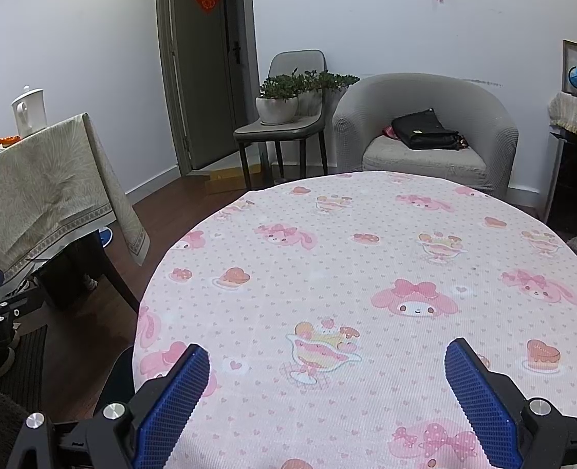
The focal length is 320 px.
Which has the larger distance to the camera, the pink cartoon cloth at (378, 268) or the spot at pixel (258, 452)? The pink cartoon cloth at (378, 268), I'd say.
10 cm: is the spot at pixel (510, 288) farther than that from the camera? yes
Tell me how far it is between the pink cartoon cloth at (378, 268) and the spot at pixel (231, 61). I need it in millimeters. Around 2940 mm, point to point.
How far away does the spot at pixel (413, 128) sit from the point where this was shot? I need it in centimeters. The camera is 126.5 cm from the spot at pixel (413, 128).
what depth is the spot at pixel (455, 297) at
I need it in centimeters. 23.8 cm, roughly.
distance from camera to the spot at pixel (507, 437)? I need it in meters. 0.053 m.
